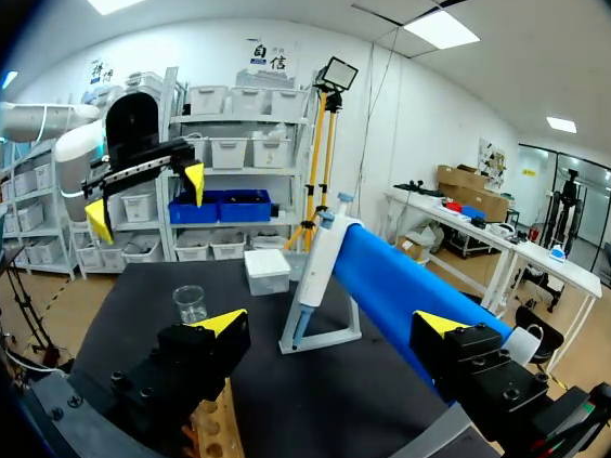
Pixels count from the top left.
Width of the white tip box at (x=268, y=271) greater than 4.8 centimetres? True or false?
=> true
Estimate depth: the white tip box at (x=268, y=271). In centimeters, please. Just the number.
=> 53.3
Range to the pipette at (x=321, y=258), in centimeters? Just the number.
=> 26.5
